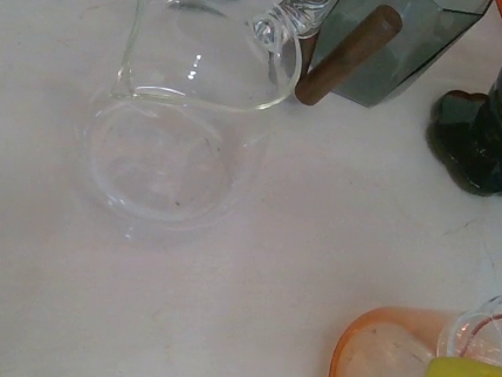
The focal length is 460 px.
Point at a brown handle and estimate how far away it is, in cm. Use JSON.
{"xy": [382, 25], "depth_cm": 25.5}
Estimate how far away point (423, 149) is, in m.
0.36
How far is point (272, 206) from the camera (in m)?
0.30
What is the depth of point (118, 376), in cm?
23.7
